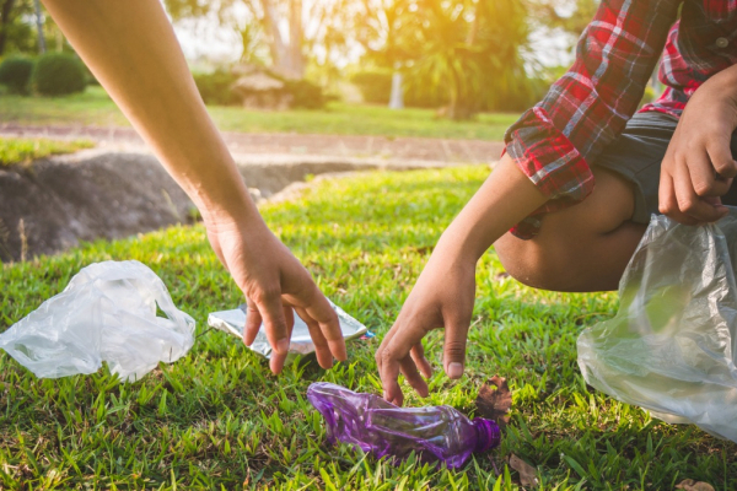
the purple plastic bottle at (x=401, y=426) camera range = 0.866m.
pixel (x=628, y=173) distance from viewpoint = 0.917m.
pixel (x=141, y=280) observed depth = 1.062m.
pixel (x=690, y=386) → the purple plastic bottle at (x=401, y=426) length = 0.288m.
pixel (x=628, y=173)–pixel (x=141, y=280) distance = 0.578m.
estimated depth of pixel (x=710, y=101) = 0.846m.
